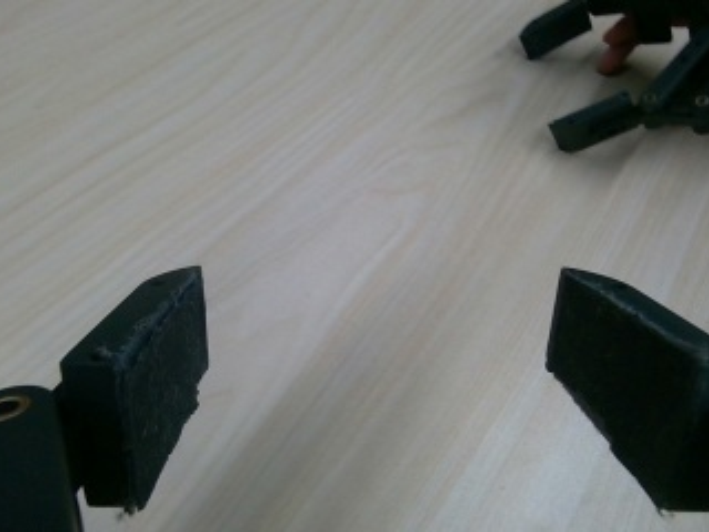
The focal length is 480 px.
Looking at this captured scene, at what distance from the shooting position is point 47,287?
0.20 metres

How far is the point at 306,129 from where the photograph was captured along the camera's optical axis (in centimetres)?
26.4

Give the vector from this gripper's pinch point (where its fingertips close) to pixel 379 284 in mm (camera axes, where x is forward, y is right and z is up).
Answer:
(106, 6, -1)

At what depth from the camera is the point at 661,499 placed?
7.4cm

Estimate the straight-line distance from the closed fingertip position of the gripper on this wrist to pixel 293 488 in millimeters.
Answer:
98

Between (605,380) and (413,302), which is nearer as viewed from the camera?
(605,380)

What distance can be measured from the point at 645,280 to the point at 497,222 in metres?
0.08

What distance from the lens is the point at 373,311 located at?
0.21 meters

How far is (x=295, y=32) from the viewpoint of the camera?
307mm

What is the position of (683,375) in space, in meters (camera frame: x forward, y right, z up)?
(0.070, 0.047, -0.016)

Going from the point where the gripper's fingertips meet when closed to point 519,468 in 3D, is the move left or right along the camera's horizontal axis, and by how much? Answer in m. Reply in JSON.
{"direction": "right", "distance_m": 0.058}

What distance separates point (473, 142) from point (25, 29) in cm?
27.0

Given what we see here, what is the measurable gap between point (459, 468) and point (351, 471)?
0.137 ft

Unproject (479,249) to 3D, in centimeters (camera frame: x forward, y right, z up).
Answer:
(23.8, 6.1, 0.8)

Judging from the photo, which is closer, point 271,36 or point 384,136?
point 384,136

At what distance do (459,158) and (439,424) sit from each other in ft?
0.48

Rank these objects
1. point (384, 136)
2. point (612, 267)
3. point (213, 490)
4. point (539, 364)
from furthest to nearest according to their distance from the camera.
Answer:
point (384, 136) > point (612, 267) > point (539, 364) > point (213, 490)

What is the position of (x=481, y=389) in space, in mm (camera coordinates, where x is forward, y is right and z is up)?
(202, 53, -51)

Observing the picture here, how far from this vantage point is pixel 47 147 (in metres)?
0.23

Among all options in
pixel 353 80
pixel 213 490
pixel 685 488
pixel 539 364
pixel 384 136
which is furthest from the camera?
pixel 353 80

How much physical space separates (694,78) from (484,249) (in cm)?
13.4

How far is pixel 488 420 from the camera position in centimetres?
19.6

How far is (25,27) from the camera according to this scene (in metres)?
0.28

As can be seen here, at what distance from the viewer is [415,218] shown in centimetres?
24.2

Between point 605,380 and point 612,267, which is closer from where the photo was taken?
point 605,380

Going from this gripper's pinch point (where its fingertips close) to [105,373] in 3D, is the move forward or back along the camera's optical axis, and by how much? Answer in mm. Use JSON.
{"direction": "back", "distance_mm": 50}

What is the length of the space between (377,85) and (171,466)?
23.2 cm
